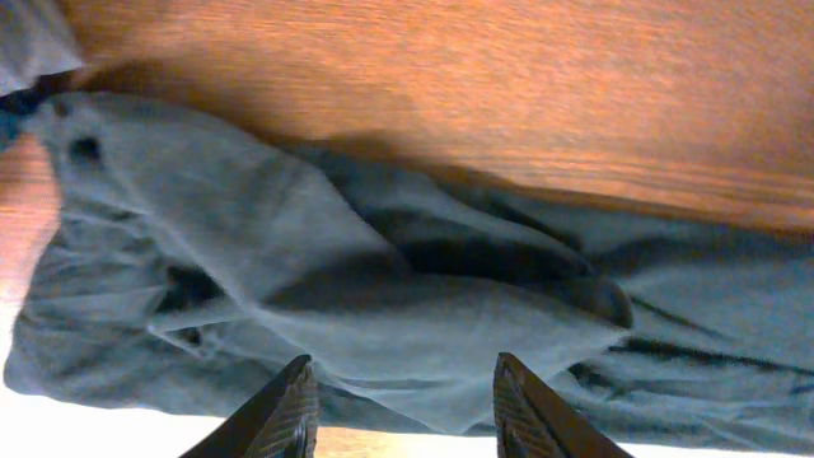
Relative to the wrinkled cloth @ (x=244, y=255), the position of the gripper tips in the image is lower.
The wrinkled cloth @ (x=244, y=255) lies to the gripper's left.
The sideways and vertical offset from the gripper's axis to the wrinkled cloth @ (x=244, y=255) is 3 inches left and 1 inch down.
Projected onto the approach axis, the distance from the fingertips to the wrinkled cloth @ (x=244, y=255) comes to 4 inches.
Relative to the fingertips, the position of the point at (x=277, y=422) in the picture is lower.
